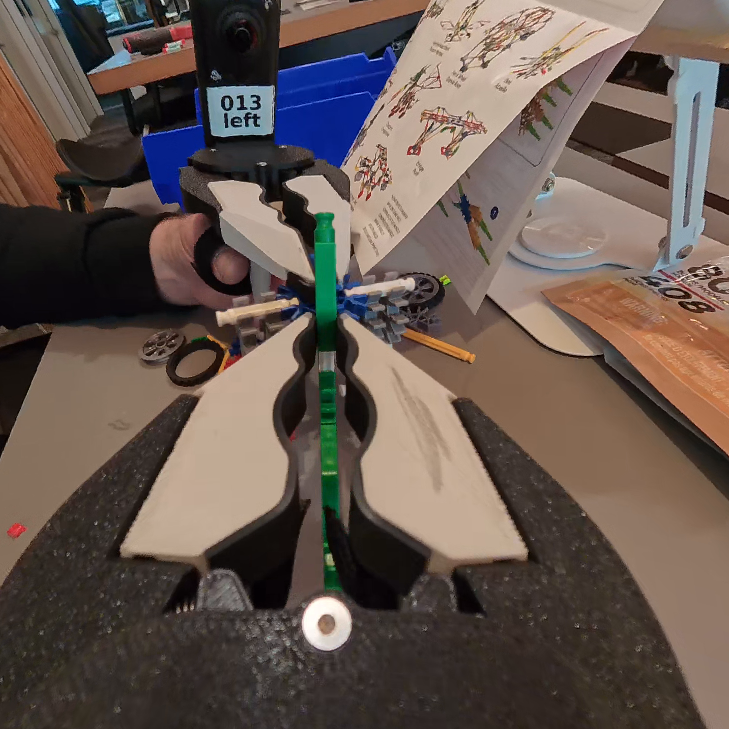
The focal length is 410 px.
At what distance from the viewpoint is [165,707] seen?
0.140 ft

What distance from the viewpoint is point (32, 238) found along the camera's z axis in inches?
12.77

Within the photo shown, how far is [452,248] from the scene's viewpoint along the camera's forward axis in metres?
0.283

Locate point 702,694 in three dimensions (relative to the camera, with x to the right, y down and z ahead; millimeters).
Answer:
(116, 114, 155)

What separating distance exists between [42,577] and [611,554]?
86mm

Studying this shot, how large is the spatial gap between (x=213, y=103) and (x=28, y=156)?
2.218 ft

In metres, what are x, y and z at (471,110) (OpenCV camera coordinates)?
(0.049, -0.120, 0.198)

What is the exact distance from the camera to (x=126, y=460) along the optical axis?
75 mm

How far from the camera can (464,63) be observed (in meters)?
0.217

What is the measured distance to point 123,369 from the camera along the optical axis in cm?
31.5

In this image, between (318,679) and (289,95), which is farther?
(289,95)

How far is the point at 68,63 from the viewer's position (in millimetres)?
4093

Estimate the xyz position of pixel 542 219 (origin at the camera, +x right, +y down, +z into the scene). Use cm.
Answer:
(15.0, -12.5, 36.6)

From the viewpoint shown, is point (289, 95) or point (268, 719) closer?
point (268, 719)

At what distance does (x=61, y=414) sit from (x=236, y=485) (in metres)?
0.296

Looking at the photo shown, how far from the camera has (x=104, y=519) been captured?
0.064 m

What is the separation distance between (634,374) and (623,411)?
23 millimetres

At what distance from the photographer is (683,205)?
263mm

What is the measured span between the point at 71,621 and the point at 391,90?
0.311 metres

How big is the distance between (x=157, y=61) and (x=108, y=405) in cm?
70.0
